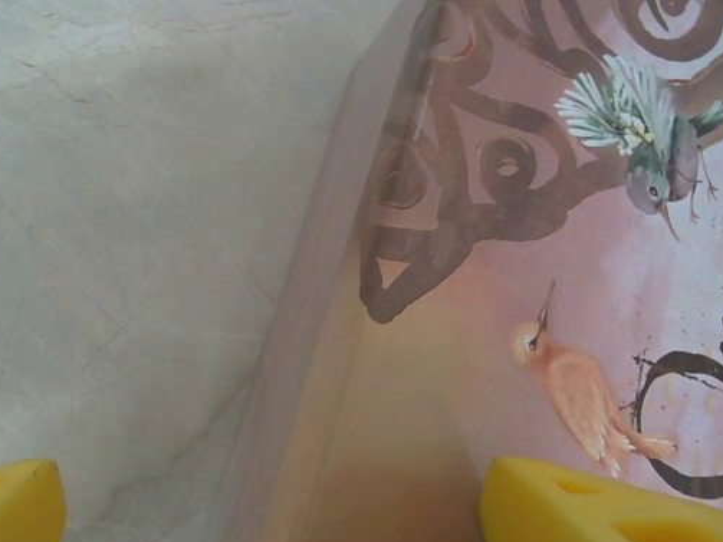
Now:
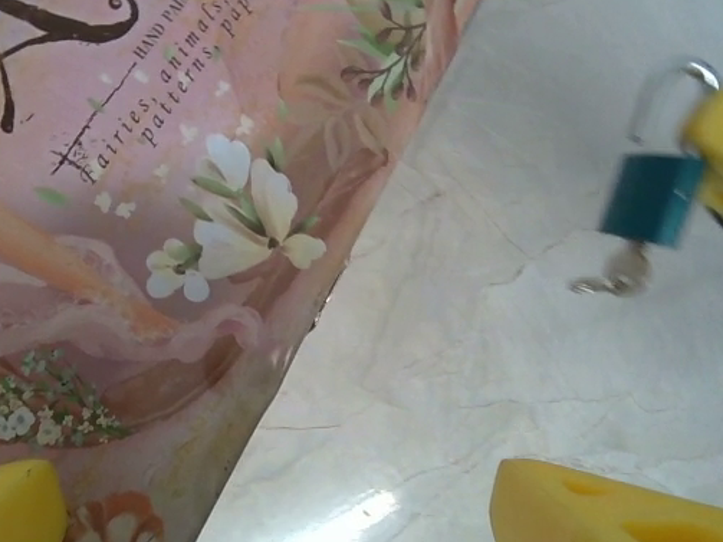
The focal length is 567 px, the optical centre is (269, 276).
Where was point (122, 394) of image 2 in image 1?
out of view
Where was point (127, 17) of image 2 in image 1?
out of view
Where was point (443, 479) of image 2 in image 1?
out of view
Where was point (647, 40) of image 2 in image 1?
out of view
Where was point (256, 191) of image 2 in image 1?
out of view
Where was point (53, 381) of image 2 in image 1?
out of view
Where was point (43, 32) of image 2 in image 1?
out of view
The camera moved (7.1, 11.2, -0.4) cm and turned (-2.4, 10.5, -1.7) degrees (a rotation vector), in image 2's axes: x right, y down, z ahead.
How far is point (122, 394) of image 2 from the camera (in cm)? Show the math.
In image 1: out of view, so can't triangulate
Depth by eye ~ 9.7 cm
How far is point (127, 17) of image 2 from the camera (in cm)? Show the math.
In image 1: out of view, so can't triangulate
Depth by eye ~ 10.3 cm
